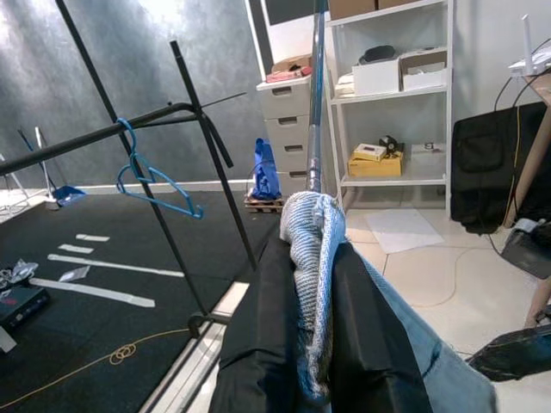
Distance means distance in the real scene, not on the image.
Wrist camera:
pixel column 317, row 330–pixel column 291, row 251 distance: 0.021 m
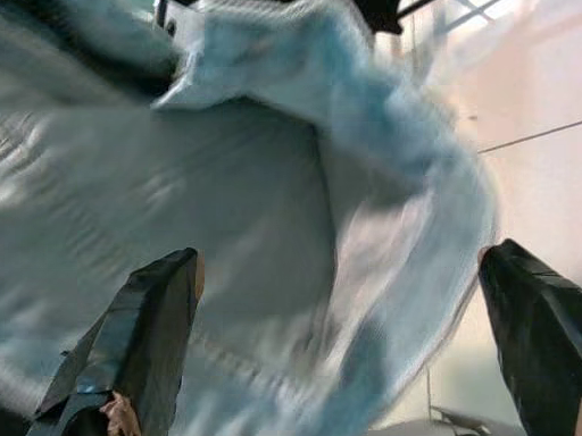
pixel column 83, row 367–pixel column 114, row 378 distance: 0.007 m
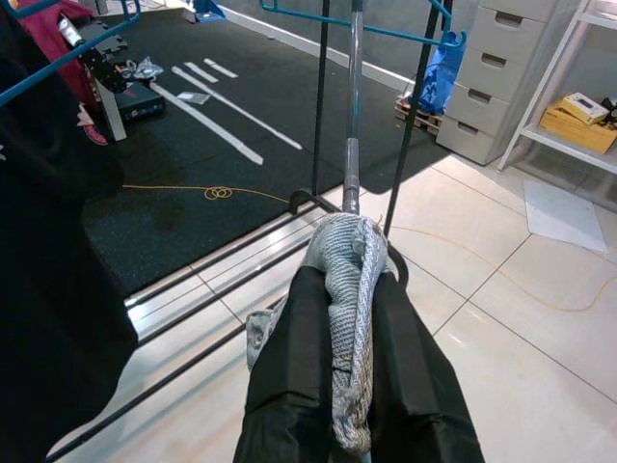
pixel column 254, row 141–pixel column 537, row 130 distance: 1.111 m
